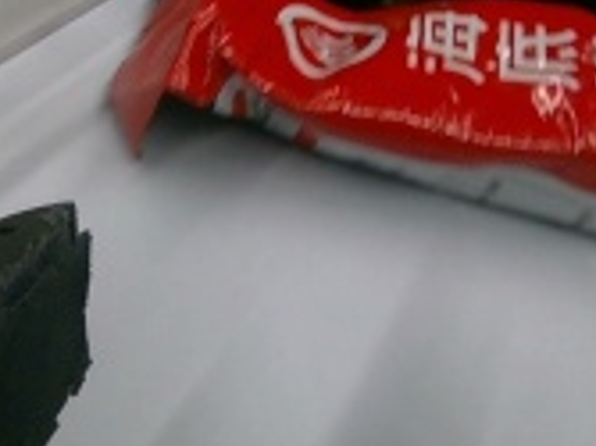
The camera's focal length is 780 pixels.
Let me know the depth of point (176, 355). 14 centimetres.
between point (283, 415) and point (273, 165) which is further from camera Point (273, 165).
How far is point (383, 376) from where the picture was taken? 15 centimetres.
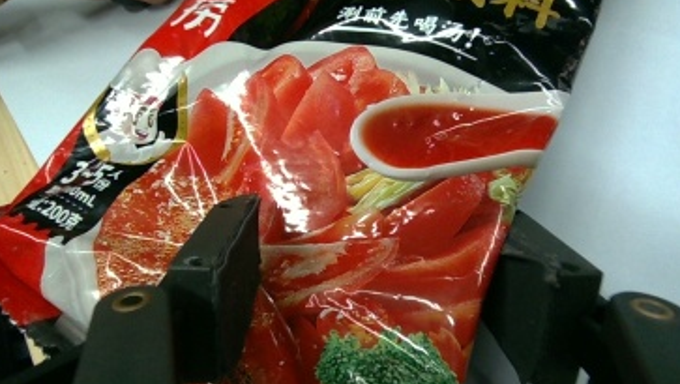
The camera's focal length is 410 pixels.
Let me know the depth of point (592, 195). 12 centimetres.
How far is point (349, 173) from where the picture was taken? 9 centimetres.
